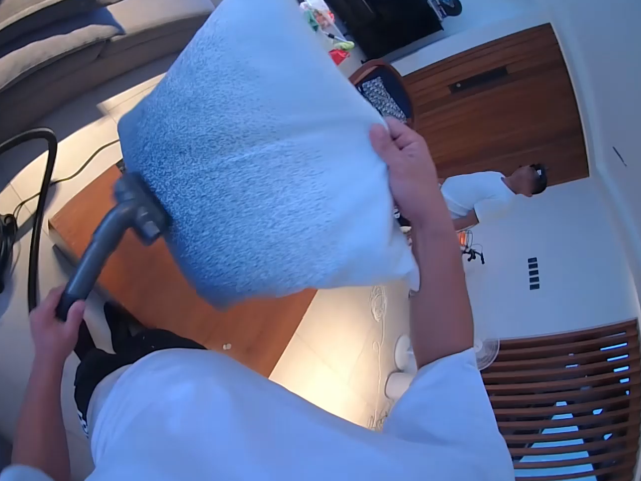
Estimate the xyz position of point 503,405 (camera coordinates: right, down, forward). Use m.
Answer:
(2.008, 1.729, 2.472)

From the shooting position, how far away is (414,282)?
1.219 feet

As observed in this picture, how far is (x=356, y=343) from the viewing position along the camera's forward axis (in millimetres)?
2328

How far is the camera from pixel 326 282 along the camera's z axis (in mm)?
371

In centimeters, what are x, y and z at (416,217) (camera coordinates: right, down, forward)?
(11.3, -2.6, 34.4)

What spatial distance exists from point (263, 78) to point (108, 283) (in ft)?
2.60

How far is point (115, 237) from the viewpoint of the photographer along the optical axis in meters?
0.35

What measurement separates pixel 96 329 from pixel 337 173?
1.20m

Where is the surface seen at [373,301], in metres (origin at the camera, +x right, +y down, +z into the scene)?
(0.475, 0.540, 2.644)

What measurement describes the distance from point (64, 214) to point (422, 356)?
96.8cm

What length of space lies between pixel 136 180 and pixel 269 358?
0.99 meters

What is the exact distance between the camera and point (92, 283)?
1.112ft

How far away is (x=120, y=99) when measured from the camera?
46.89 inches

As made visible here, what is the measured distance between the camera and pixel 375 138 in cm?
31.9

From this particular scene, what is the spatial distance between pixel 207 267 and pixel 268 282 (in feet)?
0.32

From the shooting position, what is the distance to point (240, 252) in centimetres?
38.4

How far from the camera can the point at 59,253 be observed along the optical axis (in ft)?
2.96

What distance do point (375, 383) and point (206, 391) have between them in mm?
2485
